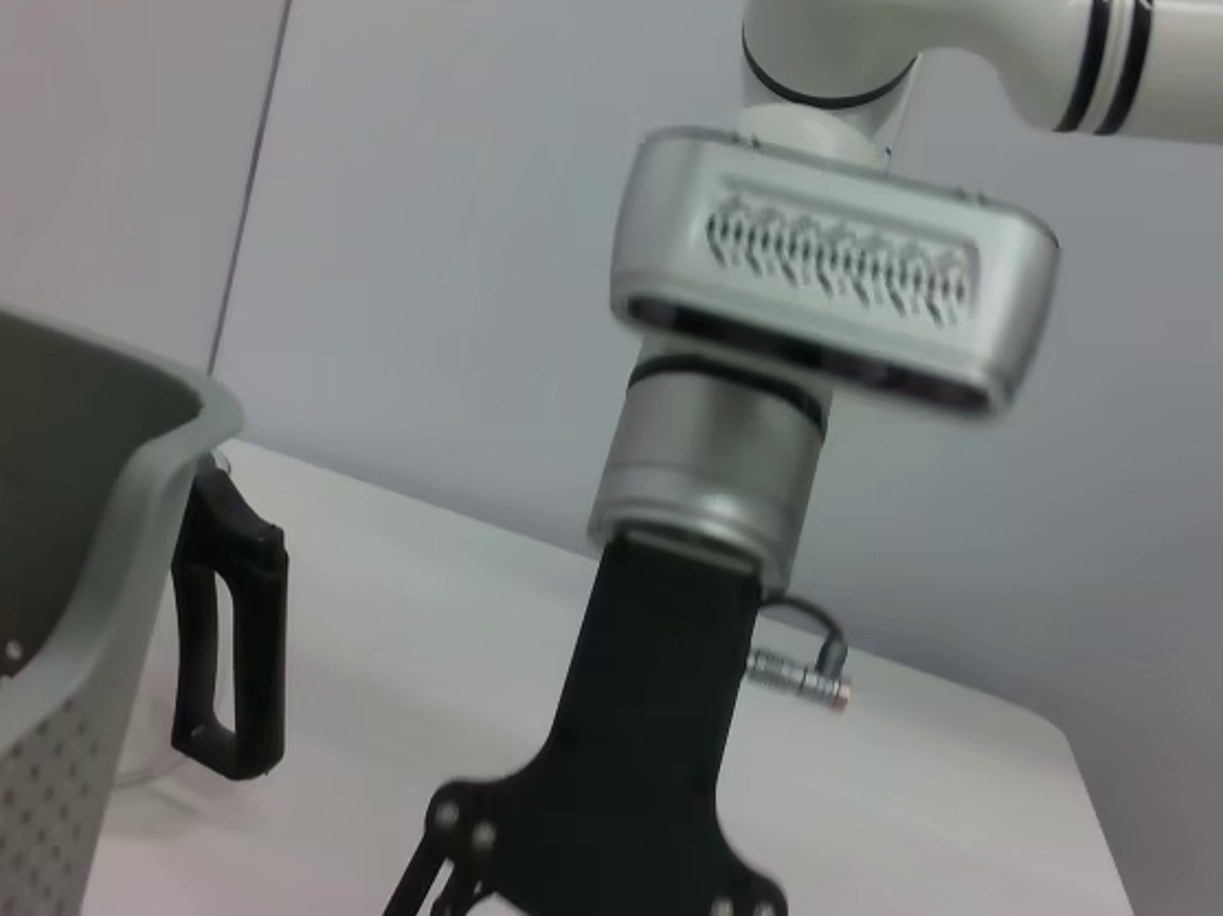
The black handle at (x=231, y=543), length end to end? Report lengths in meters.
0.110 m
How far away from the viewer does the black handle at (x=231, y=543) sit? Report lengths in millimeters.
470 mm
